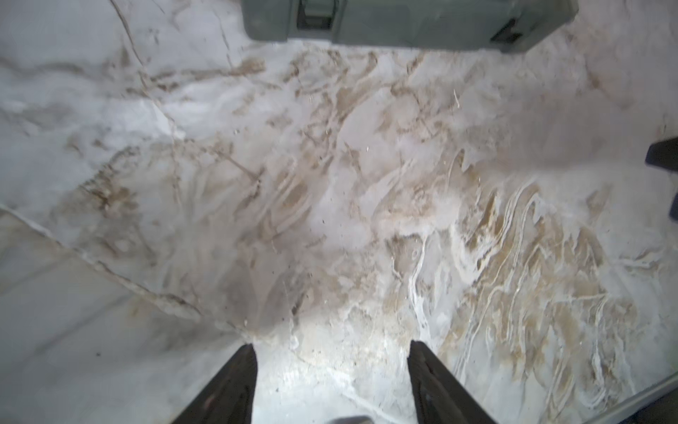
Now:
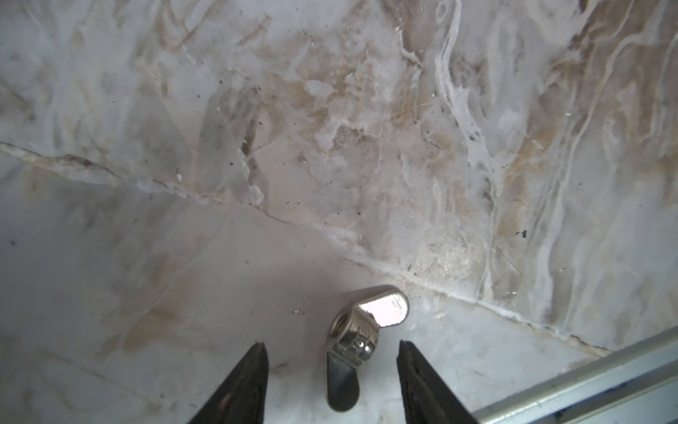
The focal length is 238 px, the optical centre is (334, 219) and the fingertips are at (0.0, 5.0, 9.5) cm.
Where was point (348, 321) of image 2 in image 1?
out of view
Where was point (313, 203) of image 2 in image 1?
[328, 353]
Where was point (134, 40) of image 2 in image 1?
[241, 231]
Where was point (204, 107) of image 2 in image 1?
[274, 280]
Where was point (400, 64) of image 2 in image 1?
[391, 277]
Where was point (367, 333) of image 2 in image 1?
out of view
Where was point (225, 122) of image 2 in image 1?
[285, 291]
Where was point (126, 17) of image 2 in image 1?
[241, 216]
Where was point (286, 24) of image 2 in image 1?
[334, 242]
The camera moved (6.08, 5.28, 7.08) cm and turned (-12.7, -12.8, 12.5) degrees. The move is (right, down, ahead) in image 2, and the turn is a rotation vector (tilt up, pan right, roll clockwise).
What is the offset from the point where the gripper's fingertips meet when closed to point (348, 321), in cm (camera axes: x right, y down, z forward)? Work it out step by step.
In image 1: out of view, so can't triangulate
Estimated depth: about 10.4 cm
Right of the camera: about 0.6 cm
Down from the camera: about 4.1 cm
From the fingertips = (right, down, depth) - fingertips = (0.6, 4.1, 10.4) - (0.0, 5.0, 9.5) = (0.6, -0.9, 0.9) cm
If I closed now, would that point be between the fingertips? maybe
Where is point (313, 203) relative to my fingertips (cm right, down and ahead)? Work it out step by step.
In image 1: (328, 353)
Lens distortion: small
Corrected for the turn = (328, 353) rotated by (12.7, 12.8, -12.5) degrees = (402, 286)
Parallax in x = 402 - 313 = 89 px
Pixels from centre = 402 - 334 = 68 px
Depth = (focal length * move right - pixels from centre * move ahead) / parallax = (238 * 6.08 - 68 * 7.08) / 89 = (1447.04 - 481.44) / 89 = 965.6 / 89 = 10.8 cm
Right of the camera = (x - centre x) * depth / focal length = (313 - 334) * 10.8 / 238 = -1.0 cm
Down from the camera = (y - centre y) * depth / focal length = (203 - 219) * 10.8 / 238 = -0.7 cm
From the fingertips = (right, down, depth) - fingertips = (-1.0, -0.7, 10.8) - (0.0, 5.0, 9.5) = (-1.0, -5.7, 1.3) cm
If I closed now, would that point be between the fingertips? no
